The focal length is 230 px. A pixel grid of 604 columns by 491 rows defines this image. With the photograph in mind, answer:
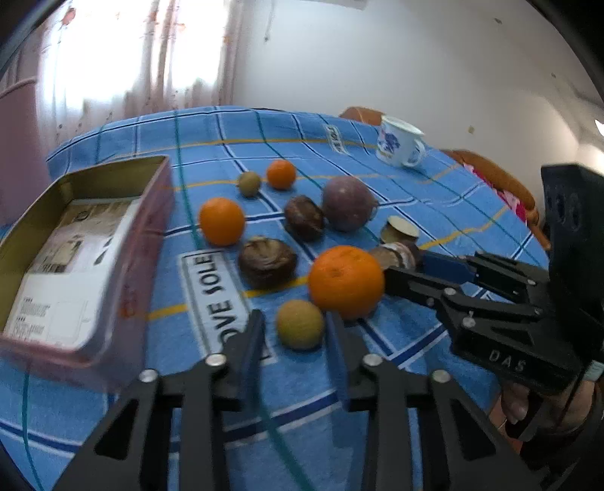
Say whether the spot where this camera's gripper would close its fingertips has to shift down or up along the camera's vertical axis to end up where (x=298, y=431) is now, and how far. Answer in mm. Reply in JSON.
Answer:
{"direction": "down", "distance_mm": 46}

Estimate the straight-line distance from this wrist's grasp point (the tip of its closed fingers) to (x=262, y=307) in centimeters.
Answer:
2.1

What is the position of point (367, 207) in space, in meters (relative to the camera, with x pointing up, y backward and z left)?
(0.043, -0.186, -0.062)

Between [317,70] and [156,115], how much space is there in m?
2.304

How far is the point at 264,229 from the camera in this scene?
0.193 metres

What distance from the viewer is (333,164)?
0.351m

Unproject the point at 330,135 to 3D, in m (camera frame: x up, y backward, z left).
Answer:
(0.258, -0.431, -0.073)

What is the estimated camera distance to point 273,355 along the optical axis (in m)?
0.113

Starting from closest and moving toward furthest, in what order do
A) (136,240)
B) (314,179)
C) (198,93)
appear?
(136,240), (314,179), (198,93)

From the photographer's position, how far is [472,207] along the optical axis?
33.8 centimetres

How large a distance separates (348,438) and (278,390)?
0.142ft

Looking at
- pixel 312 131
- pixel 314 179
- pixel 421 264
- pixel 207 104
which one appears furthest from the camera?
pixel 207 104

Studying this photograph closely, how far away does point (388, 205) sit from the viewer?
26.9cm

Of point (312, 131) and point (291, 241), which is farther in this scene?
point (312, 131)

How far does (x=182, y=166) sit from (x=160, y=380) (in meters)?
0.287

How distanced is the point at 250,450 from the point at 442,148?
3092 millimetres

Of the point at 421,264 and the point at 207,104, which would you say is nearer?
the point at 421,264

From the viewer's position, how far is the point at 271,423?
0.087 m

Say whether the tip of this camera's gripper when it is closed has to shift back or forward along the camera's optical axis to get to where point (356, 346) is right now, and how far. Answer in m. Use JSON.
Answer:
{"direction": "back", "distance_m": 0.045}

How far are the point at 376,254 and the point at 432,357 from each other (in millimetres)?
80

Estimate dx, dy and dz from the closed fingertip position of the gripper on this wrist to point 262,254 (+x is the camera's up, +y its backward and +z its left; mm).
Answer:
(37, -10, 20)

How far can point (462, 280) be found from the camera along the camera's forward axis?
136 mm

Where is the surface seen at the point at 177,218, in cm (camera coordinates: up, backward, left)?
(3.6, -18.7, 10.7)

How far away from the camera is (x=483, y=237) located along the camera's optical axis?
0.260 meters

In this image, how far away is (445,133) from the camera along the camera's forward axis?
2.027 meters

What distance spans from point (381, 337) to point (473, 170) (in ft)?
9.094

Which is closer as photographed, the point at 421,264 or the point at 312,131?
the point at 421,264
